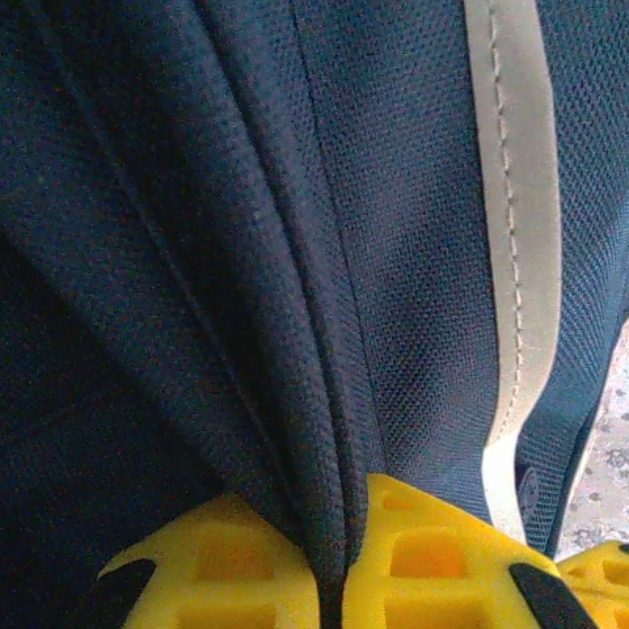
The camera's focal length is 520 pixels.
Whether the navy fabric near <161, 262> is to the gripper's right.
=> No.
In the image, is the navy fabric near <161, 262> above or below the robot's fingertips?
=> Above.
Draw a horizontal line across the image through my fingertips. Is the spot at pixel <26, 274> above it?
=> Yes.
